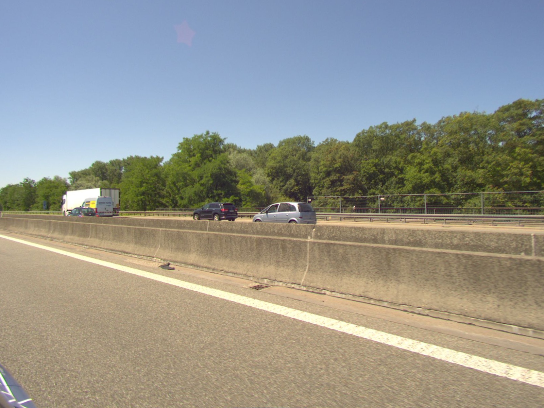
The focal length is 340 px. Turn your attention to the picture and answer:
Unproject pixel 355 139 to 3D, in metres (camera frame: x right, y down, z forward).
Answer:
(18.04, -13.51, 73.83)

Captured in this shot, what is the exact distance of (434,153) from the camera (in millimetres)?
61244

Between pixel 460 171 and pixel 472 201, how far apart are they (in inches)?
210

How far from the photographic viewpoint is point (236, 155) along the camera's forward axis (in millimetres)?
70845

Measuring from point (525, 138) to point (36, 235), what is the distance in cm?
6712

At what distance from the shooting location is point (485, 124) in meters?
55.6

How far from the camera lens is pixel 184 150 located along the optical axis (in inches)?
2241

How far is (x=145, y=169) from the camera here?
2501 inches

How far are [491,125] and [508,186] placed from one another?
9.89 metres

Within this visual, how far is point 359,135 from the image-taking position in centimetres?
7262

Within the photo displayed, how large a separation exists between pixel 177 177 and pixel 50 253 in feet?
147

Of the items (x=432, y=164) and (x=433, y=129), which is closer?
(x=432, y=164)

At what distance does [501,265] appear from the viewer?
4.12 metres

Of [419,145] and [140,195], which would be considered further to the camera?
[419,145]

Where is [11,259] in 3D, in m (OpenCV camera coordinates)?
(-7.74, 1.60, 9.94)

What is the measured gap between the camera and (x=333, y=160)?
7319 centimetres

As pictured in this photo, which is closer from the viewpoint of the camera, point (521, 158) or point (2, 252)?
point (2, 252)

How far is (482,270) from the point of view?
14.0ft

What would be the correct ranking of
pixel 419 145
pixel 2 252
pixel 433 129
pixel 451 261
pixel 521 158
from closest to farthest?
pixel 451 261 < pixel 2 252 < pixel 521 158 < pixel 433 129 < pixel 419 145

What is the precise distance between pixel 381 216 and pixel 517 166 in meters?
42.3

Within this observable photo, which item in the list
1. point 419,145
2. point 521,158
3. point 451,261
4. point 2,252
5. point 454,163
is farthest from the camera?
point 419,145

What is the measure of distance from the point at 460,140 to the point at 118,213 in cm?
5568

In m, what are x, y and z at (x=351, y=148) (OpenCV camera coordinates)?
(17.88, -12.10, 76.62)
